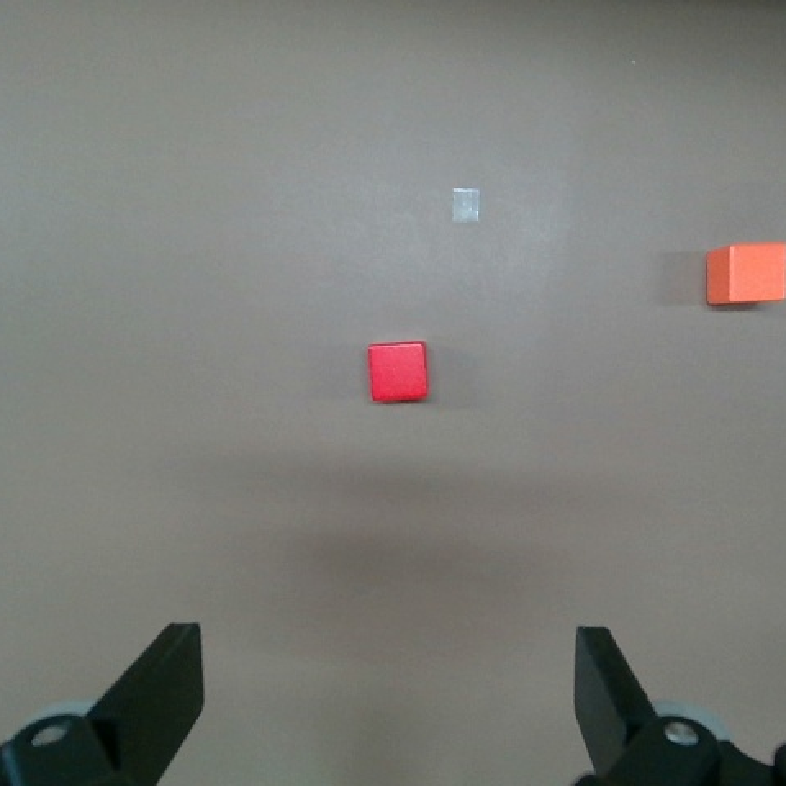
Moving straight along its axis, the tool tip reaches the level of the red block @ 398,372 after 39.8 cm.
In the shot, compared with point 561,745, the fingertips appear higher.
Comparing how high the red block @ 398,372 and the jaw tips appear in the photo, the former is higher.
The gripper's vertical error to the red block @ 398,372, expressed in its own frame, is 5.2 cm up.
